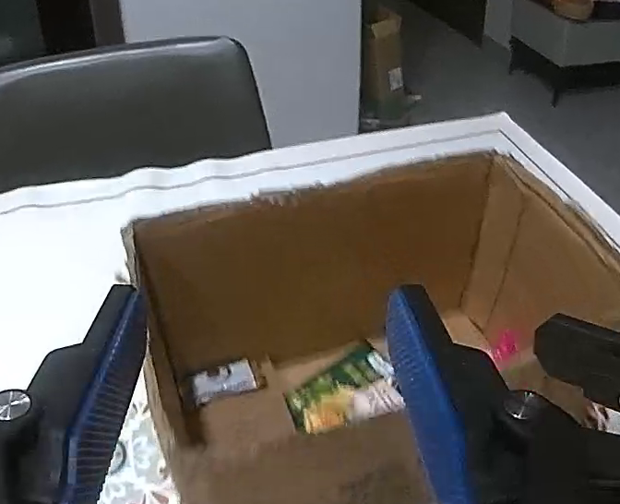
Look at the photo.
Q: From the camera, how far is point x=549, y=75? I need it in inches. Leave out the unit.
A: 88.6
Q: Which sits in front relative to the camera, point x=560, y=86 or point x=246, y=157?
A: point x=246, y=157
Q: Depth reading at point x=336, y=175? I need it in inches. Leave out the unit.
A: 23.2
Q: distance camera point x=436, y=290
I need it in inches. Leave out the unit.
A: 16.1
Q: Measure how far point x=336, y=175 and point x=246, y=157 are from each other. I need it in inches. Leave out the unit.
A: 4.1
